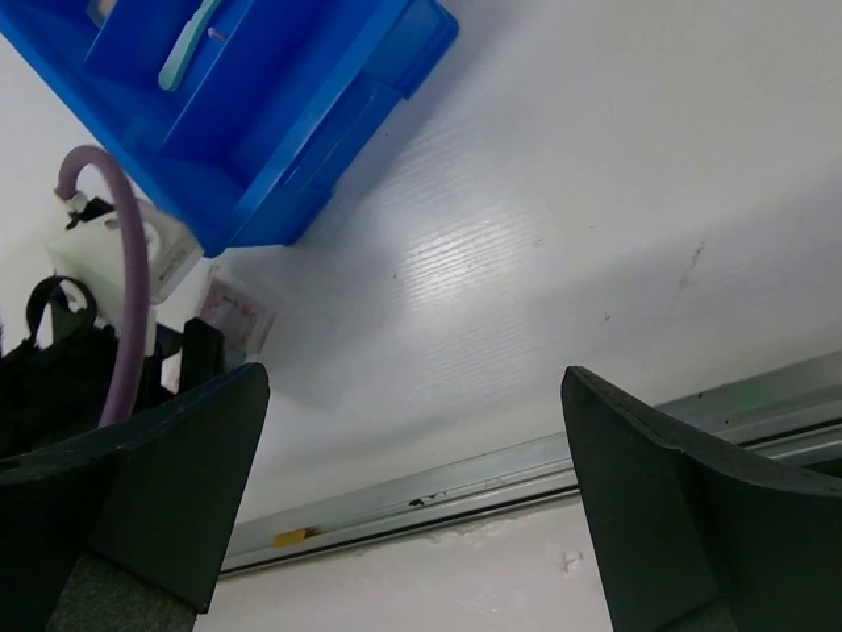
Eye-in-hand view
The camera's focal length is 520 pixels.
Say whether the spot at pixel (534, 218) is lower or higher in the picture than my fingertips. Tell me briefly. The spot at pixel (534, 218) is higher in the picture.
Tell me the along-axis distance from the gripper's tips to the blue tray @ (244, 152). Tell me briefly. Close to 0.247 metres.
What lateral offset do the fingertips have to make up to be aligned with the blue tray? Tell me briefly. Just about 0.133 metres to the left.
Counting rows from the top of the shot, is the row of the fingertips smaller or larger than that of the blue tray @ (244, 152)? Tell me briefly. The row number is larger for the fingertips.
